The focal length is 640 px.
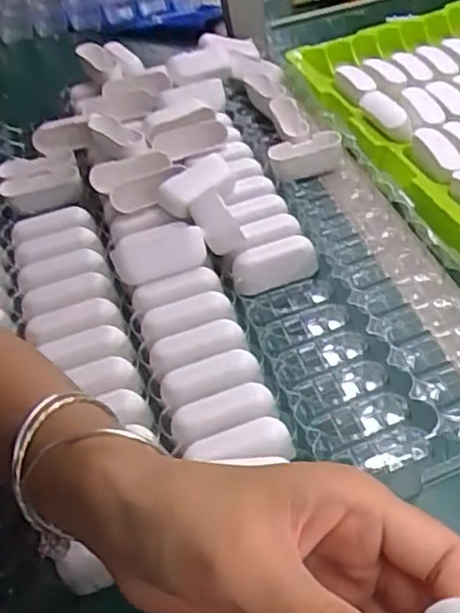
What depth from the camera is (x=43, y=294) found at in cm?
49.4

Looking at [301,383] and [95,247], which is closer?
[301,383]

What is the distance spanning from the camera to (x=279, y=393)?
391 millimetres

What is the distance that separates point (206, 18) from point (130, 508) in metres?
0.781

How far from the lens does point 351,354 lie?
0.430 m

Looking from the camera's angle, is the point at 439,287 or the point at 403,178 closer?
the point at 439,287

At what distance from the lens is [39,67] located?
0.927 m

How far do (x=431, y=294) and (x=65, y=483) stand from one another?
30.5cm

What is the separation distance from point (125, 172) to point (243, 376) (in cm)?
24.0

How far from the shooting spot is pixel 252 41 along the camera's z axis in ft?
2.467

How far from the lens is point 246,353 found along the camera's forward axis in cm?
41.4

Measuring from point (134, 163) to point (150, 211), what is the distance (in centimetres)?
5.1

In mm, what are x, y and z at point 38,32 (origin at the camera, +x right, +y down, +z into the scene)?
(-229, -336, 922)

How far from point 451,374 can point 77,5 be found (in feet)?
2.637

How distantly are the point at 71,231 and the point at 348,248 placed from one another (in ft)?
0.723

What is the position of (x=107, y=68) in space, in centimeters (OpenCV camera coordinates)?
(-11.4, -23.0, 70.6)

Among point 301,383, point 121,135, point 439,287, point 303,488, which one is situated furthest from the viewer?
point 121,135

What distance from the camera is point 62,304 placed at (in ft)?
1.603

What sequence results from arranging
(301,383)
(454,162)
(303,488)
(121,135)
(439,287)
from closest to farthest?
(303,488) < (301,383) < (439,287) < (454,162) < (121,135)

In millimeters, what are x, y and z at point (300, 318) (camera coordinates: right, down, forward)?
(51, 10, 462)

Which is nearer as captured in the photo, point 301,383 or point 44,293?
point 301,383

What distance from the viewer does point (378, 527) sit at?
0.627 ft

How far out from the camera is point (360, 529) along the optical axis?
0.630 ft
